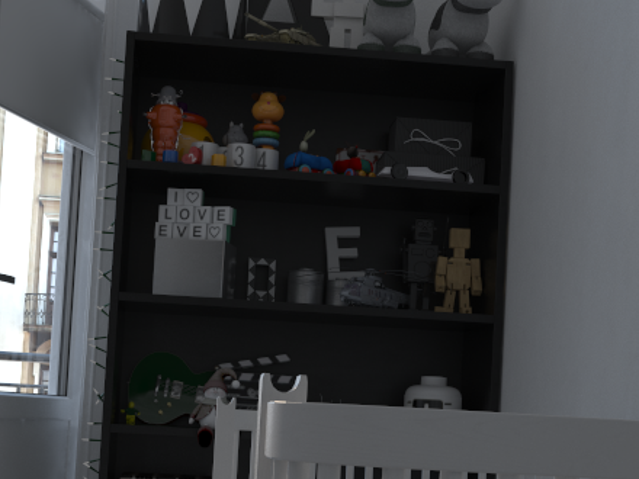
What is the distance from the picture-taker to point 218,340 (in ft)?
10.7

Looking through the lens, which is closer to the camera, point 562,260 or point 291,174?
point 562,260

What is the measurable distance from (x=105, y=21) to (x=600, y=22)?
145cm

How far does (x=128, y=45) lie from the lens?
9.87 ft

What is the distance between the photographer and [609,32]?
2400mm

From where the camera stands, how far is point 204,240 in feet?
9.86

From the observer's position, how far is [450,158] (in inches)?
126

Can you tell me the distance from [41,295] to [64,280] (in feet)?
0.45

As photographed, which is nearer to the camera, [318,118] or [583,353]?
[583,353]

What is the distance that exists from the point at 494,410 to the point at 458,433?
92.7 inches

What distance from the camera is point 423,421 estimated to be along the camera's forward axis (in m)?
0.67

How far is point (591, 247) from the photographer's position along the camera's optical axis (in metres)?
2.40

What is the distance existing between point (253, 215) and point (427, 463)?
8.77ft

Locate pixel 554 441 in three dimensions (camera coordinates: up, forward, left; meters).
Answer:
(-0.11, 0.67, -0.12)

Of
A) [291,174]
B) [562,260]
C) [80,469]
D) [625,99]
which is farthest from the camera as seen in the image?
[80,469]

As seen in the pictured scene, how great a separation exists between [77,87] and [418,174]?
3.05ft

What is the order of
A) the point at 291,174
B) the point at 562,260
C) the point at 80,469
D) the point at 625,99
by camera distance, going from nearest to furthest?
the point at 625,99, the point at 562,260, the point at 291,174, the point at 80,469

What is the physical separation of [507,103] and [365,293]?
0.56 meters

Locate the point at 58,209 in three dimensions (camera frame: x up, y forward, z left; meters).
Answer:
(0.07, 3.30, 0.67)

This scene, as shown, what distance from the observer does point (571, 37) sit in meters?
2.65

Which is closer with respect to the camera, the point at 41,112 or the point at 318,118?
the point at 41,112

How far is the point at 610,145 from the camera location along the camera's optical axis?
233cm

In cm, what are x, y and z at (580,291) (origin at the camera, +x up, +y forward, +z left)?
(-10, 244, -49)
